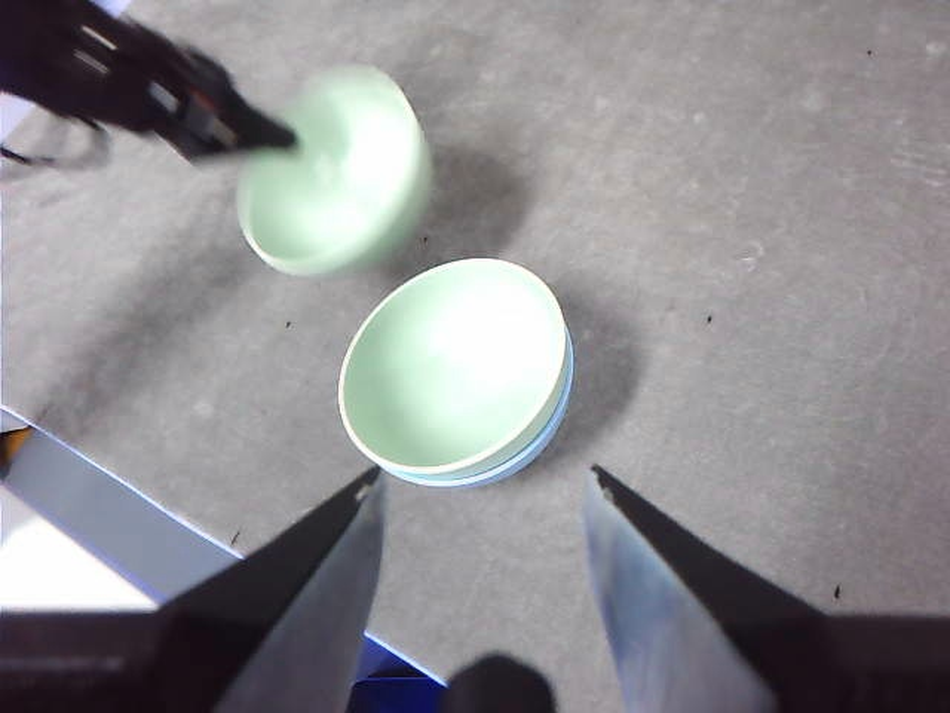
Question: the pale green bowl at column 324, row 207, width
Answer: Around 0.139 m

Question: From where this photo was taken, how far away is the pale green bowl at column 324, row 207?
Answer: Around 0.488 m

